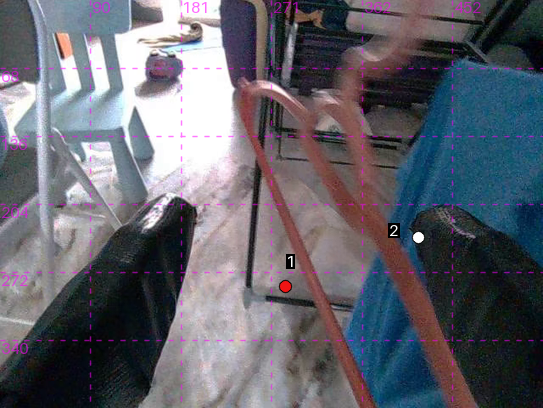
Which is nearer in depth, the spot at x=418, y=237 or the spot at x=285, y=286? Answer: The spot at x=418, y=237.
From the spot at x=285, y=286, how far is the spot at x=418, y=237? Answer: 85.1 cm.
